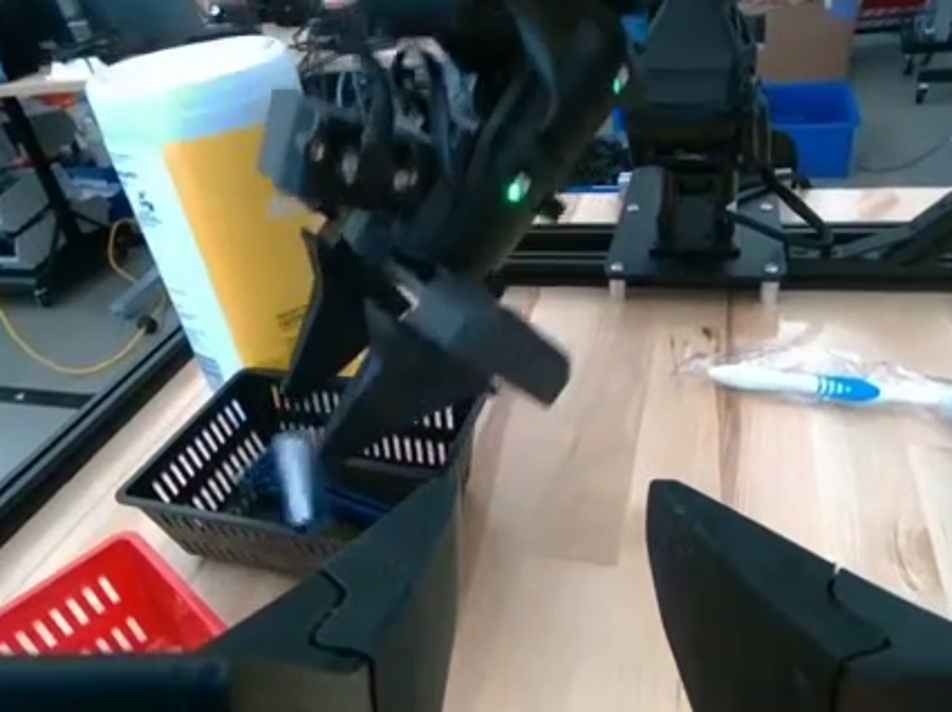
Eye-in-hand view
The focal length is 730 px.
Should the jaws be shifted right to match up with the red basket at (115,607)? Yes or no? No.
If we only count the gripper's forward direction, how far is the red basket at (115,607) from the fingertips? (Unit: millimetres) Around 170 millimetres.
In the wrist camera, up or down from the end effector centerline, how far is the red basket at (115,607)? (Unit: millimetres) Down by 143 millimetres.
